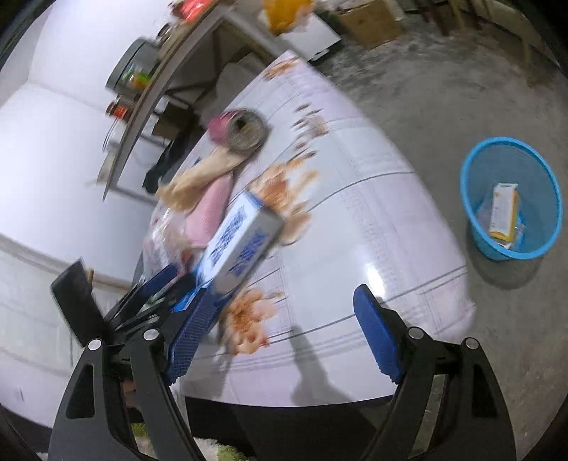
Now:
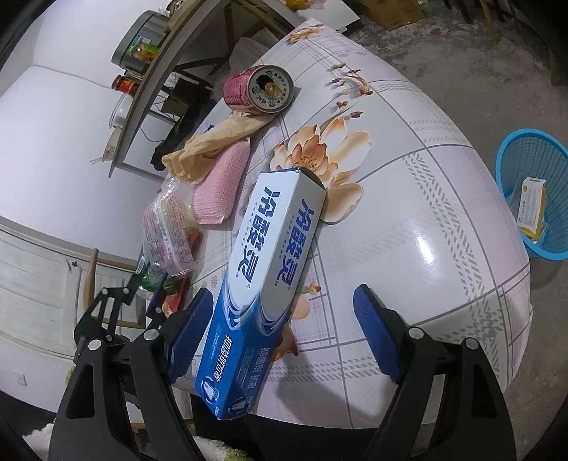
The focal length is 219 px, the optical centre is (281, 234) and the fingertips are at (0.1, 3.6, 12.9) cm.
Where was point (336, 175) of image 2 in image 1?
[293, 206]
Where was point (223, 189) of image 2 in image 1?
[210, 218]
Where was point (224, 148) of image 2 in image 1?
[210, 181]
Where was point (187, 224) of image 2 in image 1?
[181, 248]
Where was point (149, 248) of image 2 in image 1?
[149, 270]
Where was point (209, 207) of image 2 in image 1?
[198, 233]
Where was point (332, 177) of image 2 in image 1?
[290, 207]
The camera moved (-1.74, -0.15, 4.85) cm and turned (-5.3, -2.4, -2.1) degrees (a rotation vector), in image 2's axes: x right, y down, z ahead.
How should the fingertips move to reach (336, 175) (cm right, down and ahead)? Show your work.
Same point in image 1: (293, 206)
Lens distortion: too large to triangulate
Depth by eye ≈ 15.3 cm
Right of the camera ≈ 4.0 cm
Down from the camera ≈ -4.3 cm
Offset = (right, down, depth) − fingertips = (4.0, -4.3, 15.3) − (0.1, 3.6, 12.9) = (3.9, -7.9, 2.4) cm
Between the fingers? no
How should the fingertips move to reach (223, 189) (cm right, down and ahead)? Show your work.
Same point in image 1: (210, 218)
Lens distortion: small
With the camera's turn undone = (210, 218) rotated by (5.3, 2.4, 2.1) degrees = (220, 195)
Parallax in y = 195 − 189 = 6 px, too small to triangulate
Depth by eye ≈ 23.0 cm
Right of the camera ≈ -6.3 cm
Down from the camera ≈ -4.8 cm
Offset = (right, down, depth) − fingertips = (-6.3, -4.8, 23.0) − (0.1, 3.6, 12.9) = (-6.4, -8.4, 10.1) cm
Between the fingers? no
